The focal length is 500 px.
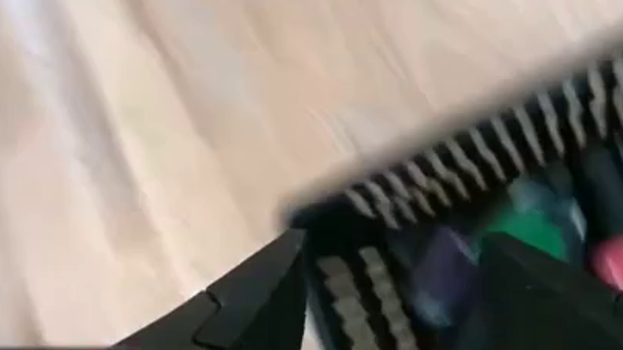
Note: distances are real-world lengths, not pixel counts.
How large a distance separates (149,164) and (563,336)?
21.9 centimetres

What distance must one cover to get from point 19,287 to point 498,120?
0.900ft

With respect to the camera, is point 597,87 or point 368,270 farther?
point 368,270

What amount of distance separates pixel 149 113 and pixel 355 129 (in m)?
0.11

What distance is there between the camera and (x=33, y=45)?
309 millimetres

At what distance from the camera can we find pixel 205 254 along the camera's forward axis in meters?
0.23

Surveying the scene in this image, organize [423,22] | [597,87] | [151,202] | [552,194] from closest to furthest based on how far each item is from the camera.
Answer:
[597,87] → [552,194] → [423,22] → [151,202]

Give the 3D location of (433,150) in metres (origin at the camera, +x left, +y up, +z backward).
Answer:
(-0.034, 0.007, -0.140)

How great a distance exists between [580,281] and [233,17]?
20.4 centimetres

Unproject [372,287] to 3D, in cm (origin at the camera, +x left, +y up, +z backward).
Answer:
(-2.0, -3.6, -16.4)

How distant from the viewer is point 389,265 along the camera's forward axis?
173 mm

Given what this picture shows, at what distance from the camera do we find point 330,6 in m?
0.22

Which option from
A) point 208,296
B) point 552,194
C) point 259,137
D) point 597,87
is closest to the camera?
point 208,296

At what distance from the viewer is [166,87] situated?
0.837 ft

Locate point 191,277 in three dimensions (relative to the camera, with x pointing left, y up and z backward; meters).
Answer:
(0.055, -0.047, -0.235)

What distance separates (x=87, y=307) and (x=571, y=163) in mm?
235

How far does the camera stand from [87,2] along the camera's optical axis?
291 mm

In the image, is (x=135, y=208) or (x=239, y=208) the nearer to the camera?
(x=239, y=208)

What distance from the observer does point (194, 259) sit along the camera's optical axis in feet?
0.77

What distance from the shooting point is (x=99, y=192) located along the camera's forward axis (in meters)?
0.27

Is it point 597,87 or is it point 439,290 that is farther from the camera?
point 439,290

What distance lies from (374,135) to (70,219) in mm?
175

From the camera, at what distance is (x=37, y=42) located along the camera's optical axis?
0.31 meters
